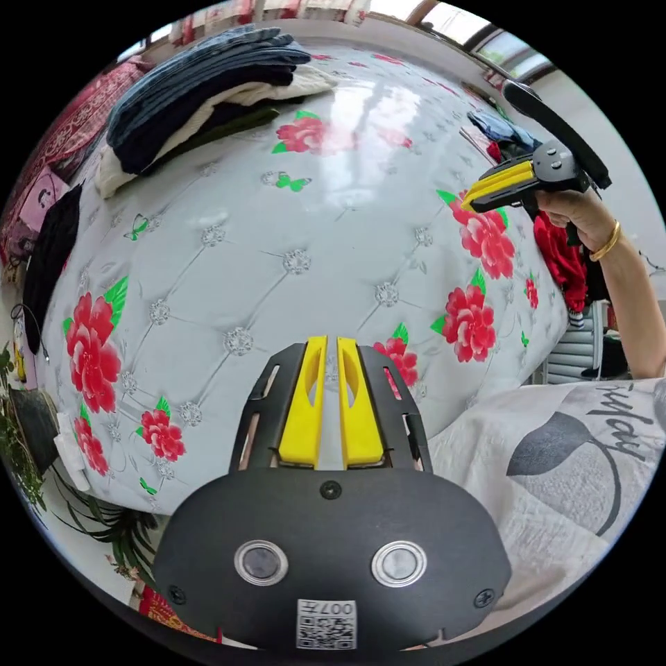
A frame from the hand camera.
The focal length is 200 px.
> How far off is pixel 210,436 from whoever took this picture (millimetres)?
Approx. 232 mm
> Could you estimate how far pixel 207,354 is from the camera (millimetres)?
Approx. 233 mm
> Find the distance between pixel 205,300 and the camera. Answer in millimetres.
Approx. 232 mm
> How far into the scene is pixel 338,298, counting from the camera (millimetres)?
Approx. 264 mm
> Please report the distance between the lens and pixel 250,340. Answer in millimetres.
Approx. 245 mm
